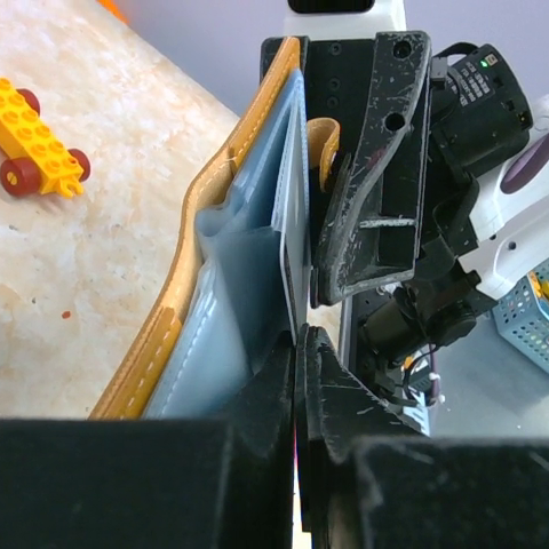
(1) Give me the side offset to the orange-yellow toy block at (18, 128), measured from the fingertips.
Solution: left: 21.0 centimeters
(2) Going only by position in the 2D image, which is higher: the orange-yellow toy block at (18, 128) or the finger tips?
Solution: the orange-yellow toy block at (18, 128)
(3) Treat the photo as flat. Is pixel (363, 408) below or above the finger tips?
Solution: below
